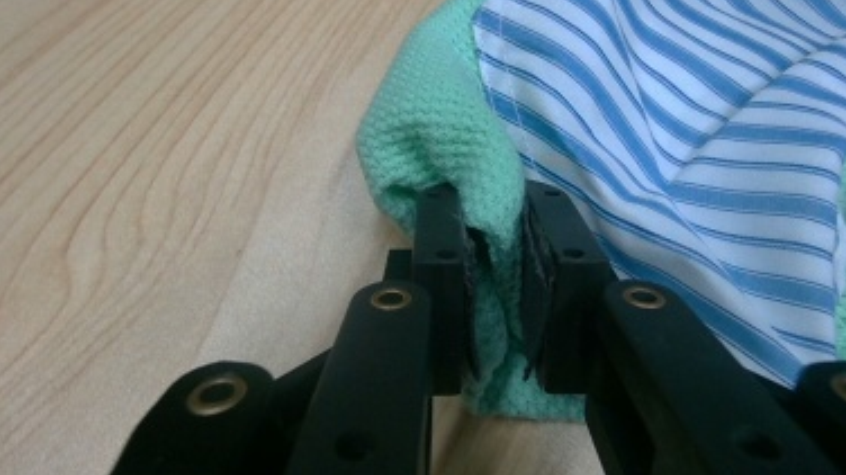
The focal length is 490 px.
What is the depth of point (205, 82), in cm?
13.1
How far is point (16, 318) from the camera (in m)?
0.103
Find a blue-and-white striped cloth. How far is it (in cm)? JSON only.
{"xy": [687, 77], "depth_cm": 12.9}
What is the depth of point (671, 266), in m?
0.099
